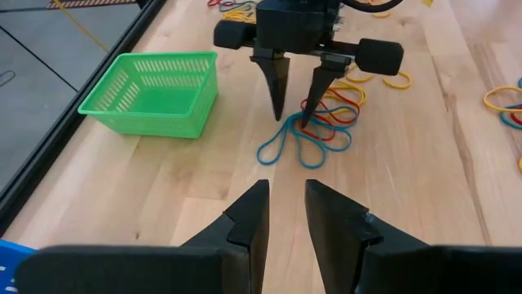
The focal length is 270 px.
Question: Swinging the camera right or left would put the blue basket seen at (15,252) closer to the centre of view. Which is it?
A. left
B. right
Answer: A.

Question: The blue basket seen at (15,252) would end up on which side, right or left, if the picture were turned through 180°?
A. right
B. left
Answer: A.

